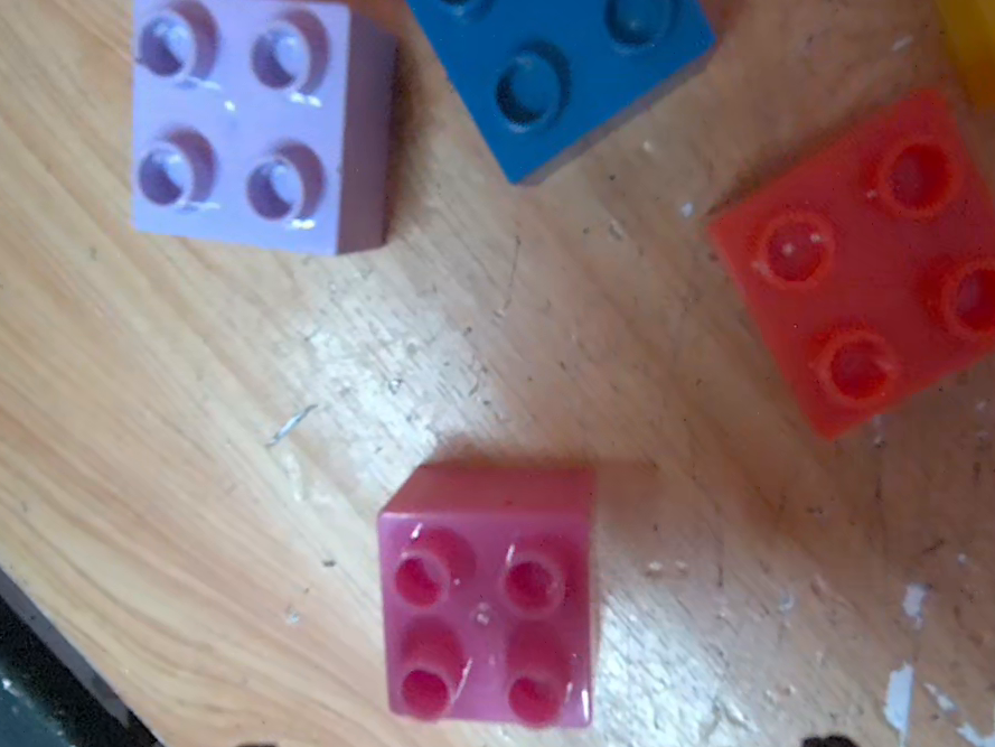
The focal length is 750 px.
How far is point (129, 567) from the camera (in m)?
0.14
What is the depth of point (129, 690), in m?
0.14
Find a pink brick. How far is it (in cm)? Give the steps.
Position in the image: (486, 596)
Opposite edges: (382, 594), (593, 594)
Span in pixels = 593 - 382 = 211 px
Actual span ≈ 3.1 cm
Distance = focal length · actual span / span in pixels = 750 · 3.1 / 211 = 11.0 cm
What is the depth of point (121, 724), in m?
0.15
